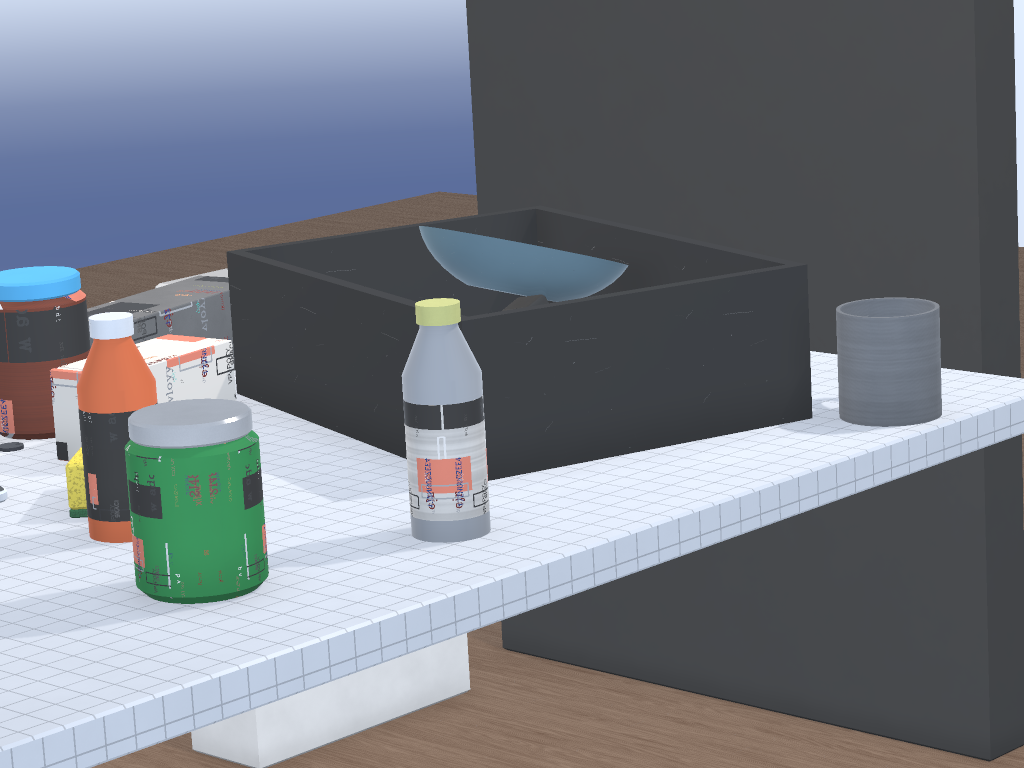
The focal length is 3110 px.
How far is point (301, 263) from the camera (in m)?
2.581
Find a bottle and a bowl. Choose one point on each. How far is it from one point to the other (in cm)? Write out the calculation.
Bottle: at (445, 429), depth ≈ 207.3 cm
Bowl: at (519, 265), depth ≈ 244.3 cm
Difference in the image plane ≈ 13.3 cm
Depth difference = 244.3 - 207.3 = 37.0 cm
Distance = √(difference in the image plane² + depth difference²) = √(13.3² + 37.0²) = 39.3 cm
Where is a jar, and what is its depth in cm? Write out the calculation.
Pixel: (196, 501)
Opposite edges: (188, 400), (205, 602)
Apparent size = √((205 - 188)² + (602 - 400)²) = 203 px
Physical size ≈ 13.3 cm
Distance = focal length · physical size / apparent size = 3110 · 13.3 / 203 = 203.8 cm
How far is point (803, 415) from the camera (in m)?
2.381
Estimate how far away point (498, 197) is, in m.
4.326
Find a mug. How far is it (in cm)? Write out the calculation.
Pixel: (889, 361)
Opposite edges: (838, 363), (940, 360)
Apparent size = √((940 - 838)² + (363 - 360)²) = 102 px
Physical size ≈ 7.7 cm
Distance = focal length · physical size / apparent size = 3110 · 7.7 / 102 = 234.8 cm
